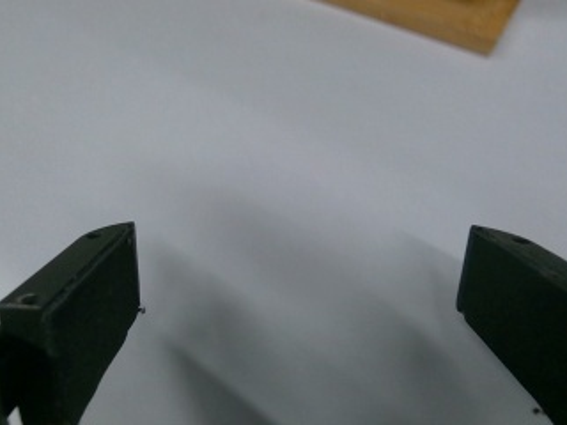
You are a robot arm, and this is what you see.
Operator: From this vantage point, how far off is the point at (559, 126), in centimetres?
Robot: Around 16.2 centimetres.
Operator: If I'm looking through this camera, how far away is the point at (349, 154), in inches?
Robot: The point at (349, 154) sits about 6.1 inches away.
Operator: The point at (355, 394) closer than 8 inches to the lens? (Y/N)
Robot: Y
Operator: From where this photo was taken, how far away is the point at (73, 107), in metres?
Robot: The point at (73, 107) sits about 0.169 metres away.
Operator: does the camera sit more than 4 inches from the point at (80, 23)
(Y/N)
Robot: Y
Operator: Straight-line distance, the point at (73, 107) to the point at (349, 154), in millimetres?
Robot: Straight line: 125 millimetres.
